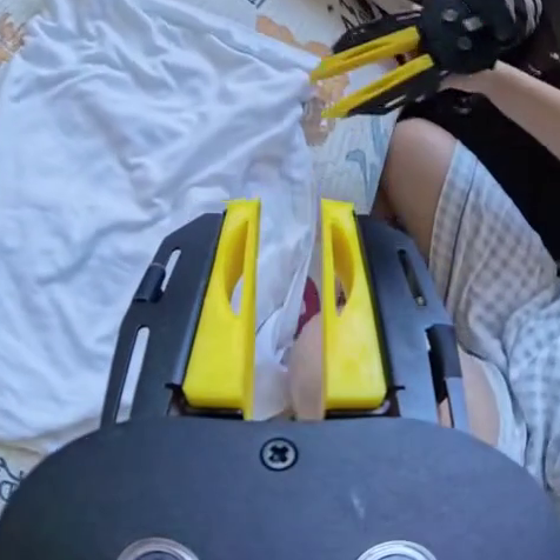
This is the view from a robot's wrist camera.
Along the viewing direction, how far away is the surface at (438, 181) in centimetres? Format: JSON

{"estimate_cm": 46.4}

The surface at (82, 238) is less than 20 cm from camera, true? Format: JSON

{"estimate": false}

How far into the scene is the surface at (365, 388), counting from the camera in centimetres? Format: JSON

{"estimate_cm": 6.9}

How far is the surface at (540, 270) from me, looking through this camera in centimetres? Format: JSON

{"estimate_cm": 40.8}

